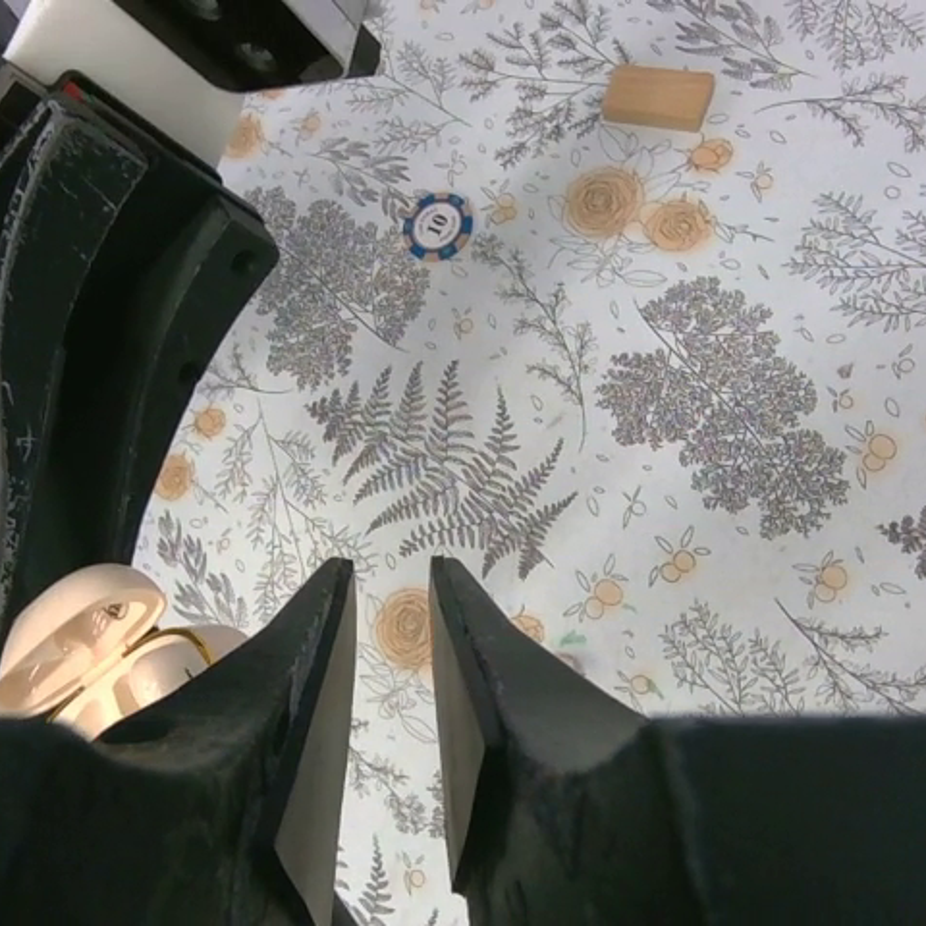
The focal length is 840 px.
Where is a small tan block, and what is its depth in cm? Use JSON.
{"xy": [658, 95], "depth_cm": 41.9}
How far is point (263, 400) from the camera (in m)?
0.481
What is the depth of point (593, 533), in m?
0.395
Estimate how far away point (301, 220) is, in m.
0.497
